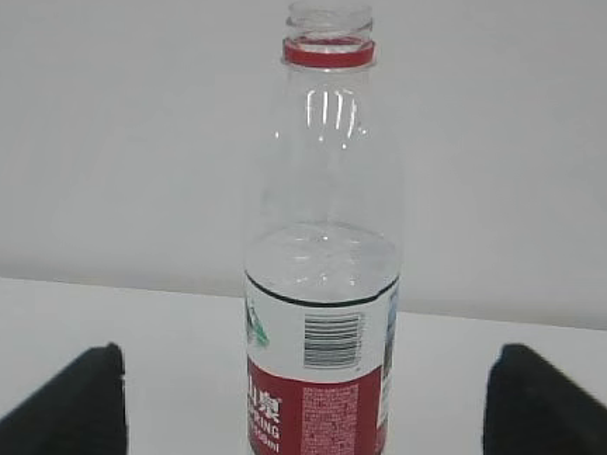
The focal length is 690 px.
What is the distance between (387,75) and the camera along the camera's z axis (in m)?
0.42

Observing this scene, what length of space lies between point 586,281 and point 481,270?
2.72 inches

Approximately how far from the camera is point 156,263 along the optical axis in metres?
0.50

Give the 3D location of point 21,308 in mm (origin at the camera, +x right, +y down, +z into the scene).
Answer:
(-190, 55, 469)

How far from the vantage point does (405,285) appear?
19.02 inches

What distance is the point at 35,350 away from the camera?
0.43 meters

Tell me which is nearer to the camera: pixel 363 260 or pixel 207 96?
pixel 363 260

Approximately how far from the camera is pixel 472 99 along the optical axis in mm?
418

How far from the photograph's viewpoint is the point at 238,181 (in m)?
0.47

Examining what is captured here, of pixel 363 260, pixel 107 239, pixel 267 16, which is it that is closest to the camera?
pixel 363 260

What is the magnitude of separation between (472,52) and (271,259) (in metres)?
0.22

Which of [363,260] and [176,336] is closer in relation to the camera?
[363,260]

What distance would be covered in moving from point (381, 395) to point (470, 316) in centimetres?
22.2

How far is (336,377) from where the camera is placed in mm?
262

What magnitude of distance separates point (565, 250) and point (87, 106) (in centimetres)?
32.8

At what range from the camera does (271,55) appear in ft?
1.39

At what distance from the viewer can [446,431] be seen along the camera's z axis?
0.37 m

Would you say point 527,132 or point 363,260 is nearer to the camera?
point 363,260

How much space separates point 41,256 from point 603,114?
396 millimetres

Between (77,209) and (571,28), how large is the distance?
34.2 cm

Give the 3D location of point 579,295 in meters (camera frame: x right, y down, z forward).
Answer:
(0.187, 0.046, 0.468)

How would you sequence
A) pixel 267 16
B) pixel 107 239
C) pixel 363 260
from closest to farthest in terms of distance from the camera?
1. pixel 363 260
2. pixel 267 16
3. pixel 107 239

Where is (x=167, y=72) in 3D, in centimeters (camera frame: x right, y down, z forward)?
(-8.6, -9.8, 43.7)
